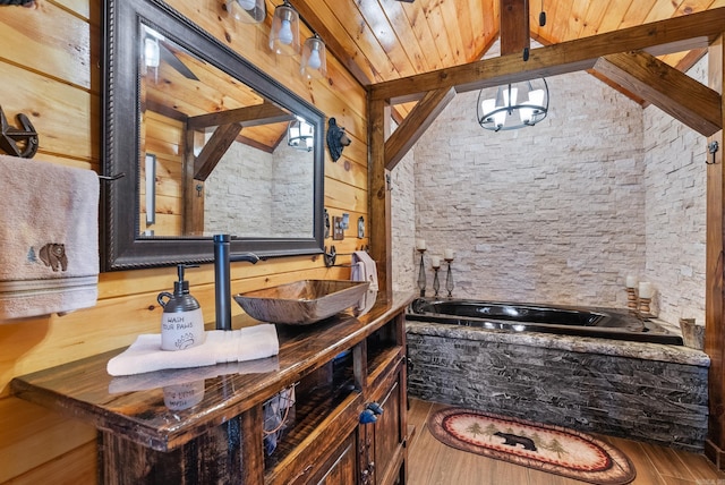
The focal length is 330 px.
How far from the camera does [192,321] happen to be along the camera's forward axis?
76cm

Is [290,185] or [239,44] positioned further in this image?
[290,185]

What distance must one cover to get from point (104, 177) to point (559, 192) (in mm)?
4082

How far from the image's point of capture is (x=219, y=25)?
4.07 feet

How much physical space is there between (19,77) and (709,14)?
299 cm

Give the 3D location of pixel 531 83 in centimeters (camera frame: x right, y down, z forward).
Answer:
(140, -132, 274)

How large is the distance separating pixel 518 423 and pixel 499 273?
1943mm

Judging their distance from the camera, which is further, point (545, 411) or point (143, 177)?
point (545, 411)

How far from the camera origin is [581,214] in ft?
11.9

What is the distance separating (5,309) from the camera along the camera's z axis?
57cm

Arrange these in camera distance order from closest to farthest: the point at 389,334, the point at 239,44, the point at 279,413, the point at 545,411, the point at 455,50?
the point at 279,413 < the point at 239,44 < the point at 389,334 < the point at 545,411 < the point at 455,50

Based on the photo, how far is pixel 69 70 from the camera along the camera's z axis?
794 millimetres

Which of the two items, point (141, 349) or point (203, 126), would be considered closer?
point (141, 349)

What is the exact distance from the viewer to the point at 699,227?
2.44 metres

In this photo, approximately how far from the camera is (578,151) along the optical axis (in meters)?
3.64

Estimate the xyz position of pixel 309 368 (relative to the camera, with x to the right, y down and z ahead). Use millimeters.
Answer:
(-127, 304, 796)

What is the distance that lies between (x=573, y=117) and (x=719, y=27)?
76.2 inches

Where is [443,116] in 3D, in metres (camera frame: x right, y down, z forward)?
(1.02, -1.60, 4.18)

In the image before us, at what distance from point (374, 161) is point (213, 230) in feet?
5.18

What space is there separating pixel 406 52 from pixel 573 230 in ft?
8.61

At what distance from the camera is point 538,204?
3.79m

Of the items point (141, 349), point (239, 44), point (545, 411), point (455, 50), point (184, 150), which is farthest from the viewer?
point (455, 50)

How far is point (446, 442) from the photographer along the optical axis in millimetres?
2117
